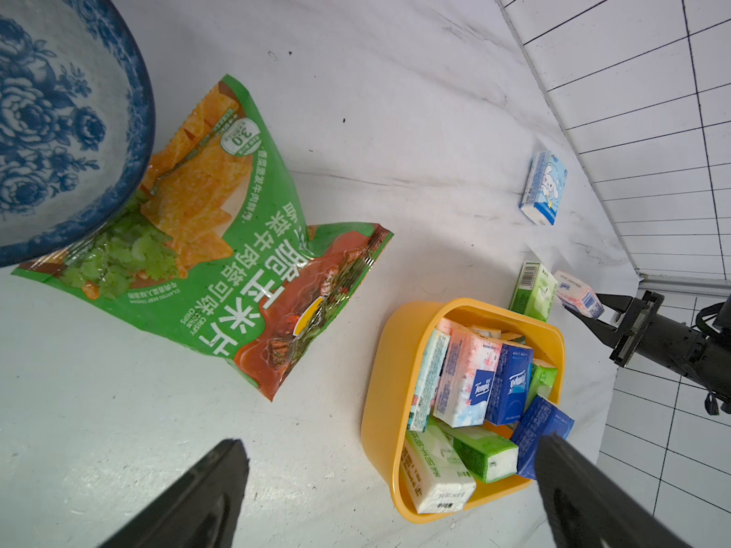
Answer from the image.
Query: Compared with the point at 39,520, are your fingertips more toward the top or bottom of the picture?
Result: top
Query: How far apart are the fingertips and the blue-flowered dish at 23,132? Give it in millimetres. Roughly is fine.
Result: 202 millimeters
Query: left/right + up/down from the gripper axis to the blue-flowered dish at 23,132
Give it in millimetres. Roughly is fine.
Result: 163 millimeters left / 79 millimeters up
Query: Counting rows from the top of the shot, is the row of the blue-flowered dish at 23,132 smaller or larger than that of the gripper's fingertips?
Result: smaller
